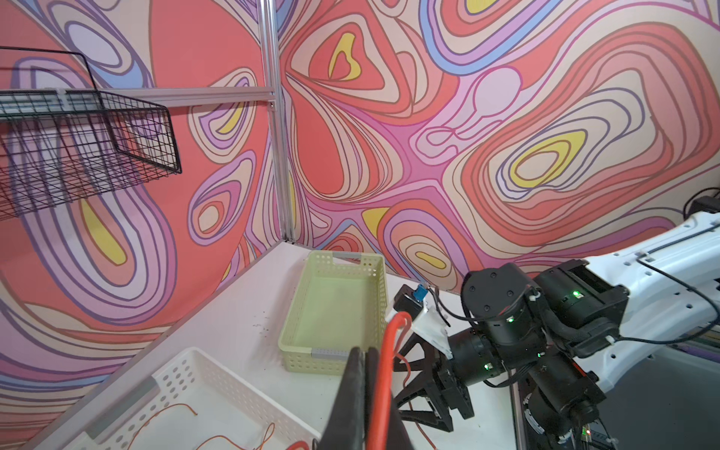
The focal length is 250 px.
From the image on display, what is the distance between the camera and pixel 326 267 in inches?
28.49

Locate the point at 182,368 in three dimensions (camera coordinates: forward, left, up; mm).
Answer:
(435, 311, -239)

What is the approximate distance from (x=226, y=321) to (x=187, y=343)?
8.2 centimetres

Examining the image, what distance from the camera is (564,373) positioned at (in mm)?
377

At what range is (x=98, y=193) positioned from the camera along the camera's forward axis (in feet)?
1.433

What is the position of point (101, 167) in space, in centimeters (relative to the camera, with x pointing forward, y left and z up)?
(43.3, 44.9, 8.6)

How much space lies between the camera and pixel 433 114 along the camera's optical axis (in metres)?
0.603

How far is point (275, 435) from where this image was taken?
1.344 ft

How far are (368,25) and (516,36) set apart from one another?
31.1cm

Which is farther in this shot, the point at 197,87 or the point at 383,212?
the point at 383,212

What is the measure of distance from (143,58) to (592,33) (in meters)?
0.818

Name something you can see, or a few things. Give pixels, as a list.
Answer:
- red cable (383, 370)

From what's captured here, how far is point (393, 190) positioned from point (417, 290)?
1.414 ft

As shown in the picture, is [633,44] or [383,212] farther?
[383,212]

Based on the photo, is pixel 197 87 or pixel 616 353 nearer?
pixel 616 353

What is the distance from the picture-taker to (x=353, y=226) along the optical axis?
0.828 m

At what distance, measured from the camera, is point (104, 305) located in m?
0.474

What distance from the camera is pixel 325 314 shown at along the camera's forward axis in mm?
625
